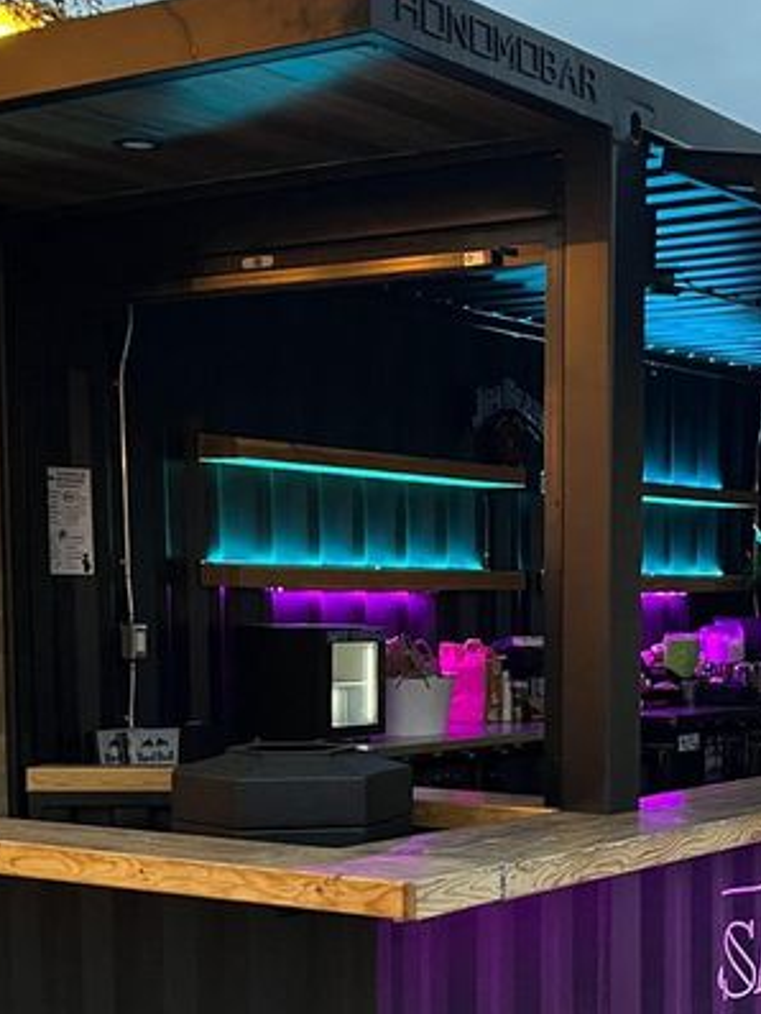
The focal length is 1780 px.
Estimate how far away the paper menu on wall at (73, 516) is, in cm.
514.1
